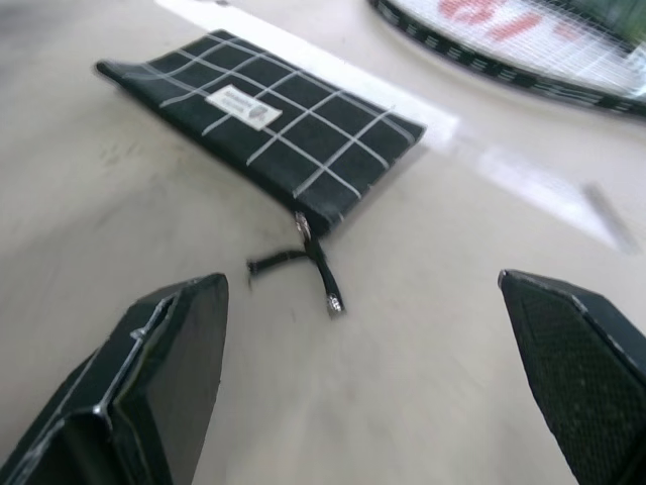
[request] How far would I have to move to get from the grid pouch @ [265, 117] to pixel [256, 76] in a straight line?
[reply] I get 0.048 m.
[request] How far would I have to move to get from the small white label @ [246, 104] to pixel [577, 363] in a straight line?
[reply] I get 0.233 m.
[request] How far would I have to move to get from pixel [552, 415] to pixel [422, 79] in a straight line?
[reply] I get 0.305 m.
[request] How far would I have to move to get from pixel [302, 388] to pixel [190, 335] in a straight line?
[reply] I get 0.101 m.
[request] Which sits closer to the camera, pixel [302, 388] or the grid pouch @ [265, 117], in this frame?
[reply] Closer: pixel [302, 388]
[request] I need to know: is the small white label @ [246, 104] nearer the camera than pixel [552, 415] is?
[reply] No.
